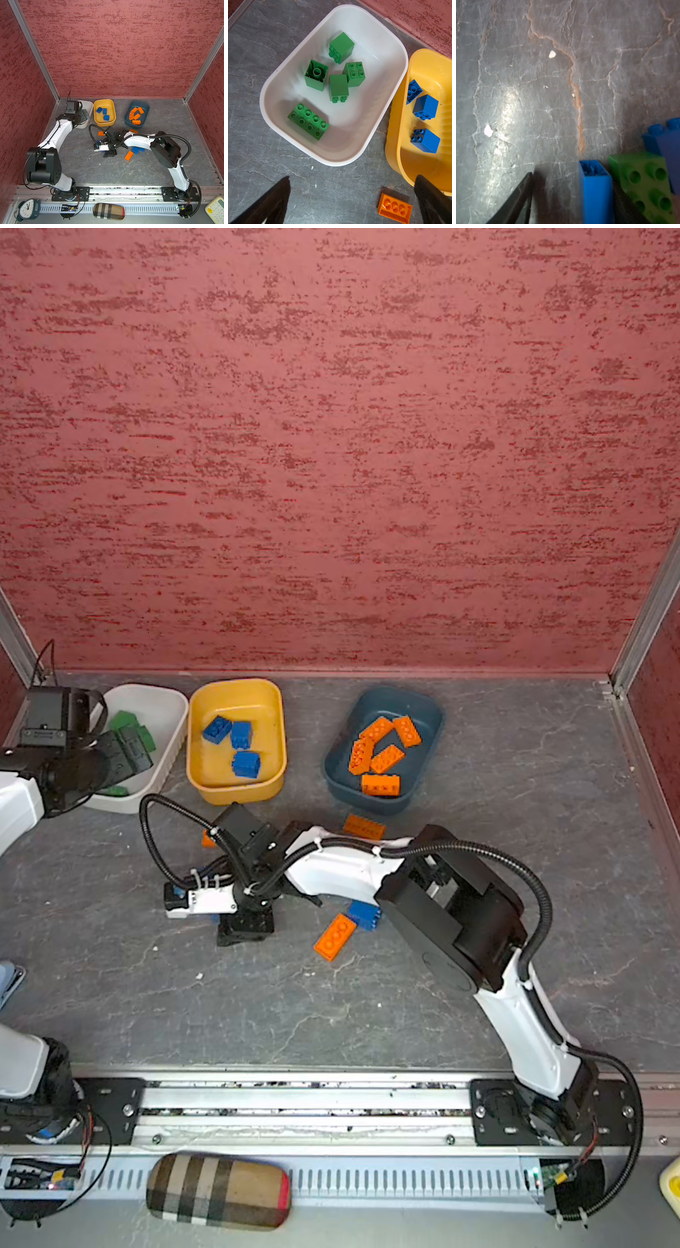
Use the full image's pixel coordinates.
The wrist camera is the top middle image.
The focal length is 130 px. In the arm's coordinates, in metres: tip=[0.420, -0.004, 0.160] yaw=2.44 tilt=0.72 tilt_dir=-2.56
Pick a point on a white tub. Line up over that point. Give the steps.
White tub: at (262, 97)
Going straight down, the gripper lands at: (336, 164)
Offset right in the image ~ -0.099 m
Offset up in the image ~ 0.083 m
Image right, in the arm's axes = (cos(yaw), sin(yaw)) = (cos(2.44), sin(2.44)) = (-0.764, 0.645)
Image up, in the arm's axes = (-sin(yaw), cos(yaw)) = (-0.645, -0.764)
Move = offset right * image right + offset up * image up = -0.099 * (-0.764, 0.645) + 0.083 * (-0.645, -0.764) = (0.022, -0.127) m
New position = tip + move = (0.420, -0.004) + (0.022, -0.127) = (0.442, -0.131) m
Length of the move = sqrt(0.022**2 + (-0.127)**2) = 0.129 m
Lined up to begin with (within 0.02 m)? 0.129 >= 0.02, so no
